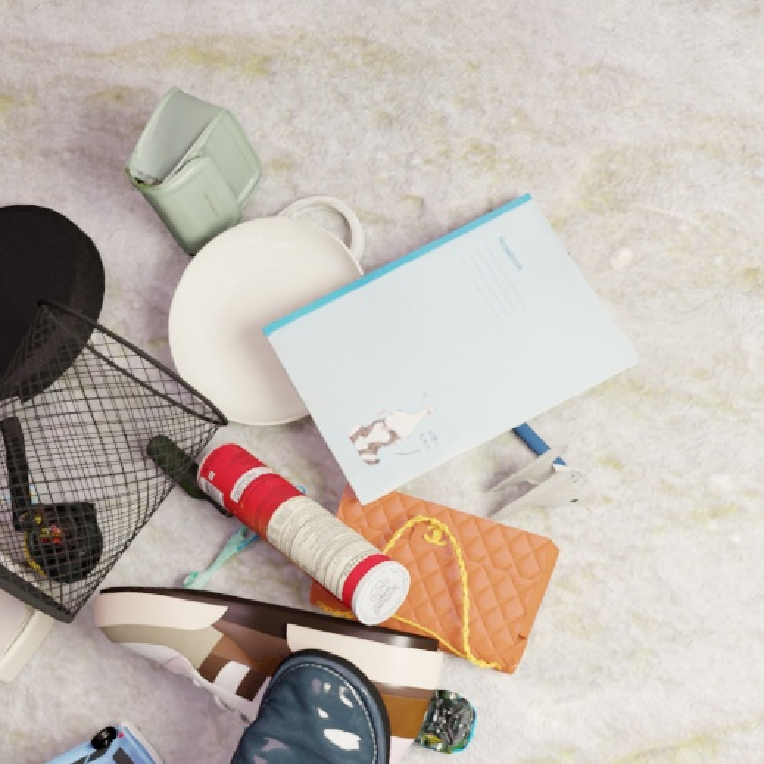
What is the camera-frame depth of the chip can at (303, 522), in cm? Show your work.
Opposite edges: (201, 460), (399, 606)
Actual size across the line of sight ≈ 19.6 cm
Apparent size = √((399 - 201)² + (606 - 460)²) = 246 px
Focal length ≈ 1350 px
Depth = focal length × actual size / apparent size = 1350 × 19.6 / 246 = 107.6 cm
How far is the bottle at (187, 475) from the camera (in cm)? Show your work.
Opposite edges: (150, 437), (228, 515)
Actual size across the line of sight ≈ 9.6 cm
Apparent size = √((228 - 150)² + (515 - 437)²) = 110 px
Depth = focal length × actual size / apparent size = 1350 × 9.6 / 110 = 117.8 cm
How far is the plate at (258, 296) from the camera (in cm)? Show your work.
Opposite edges: (288, 205), (288, 423)
Actual size across the line of sight ≈ 19.0 cm
Apparent size = 423 - 205 = 218 px
Depth = focal length × actual size / apparent size = 1350 × 19.0 / 218 = 117.7 cm
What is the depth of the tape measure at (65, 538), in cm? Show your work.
Opposite edges: (23, 542), (103, 542)
Actual size across the line of sight ≈ 7.1 cm
Apparent size = 103 - 23 = 80 px
Depth = focal length × actual size / apparent size = 1350 × 7.1 / 80 = 119.8 cm
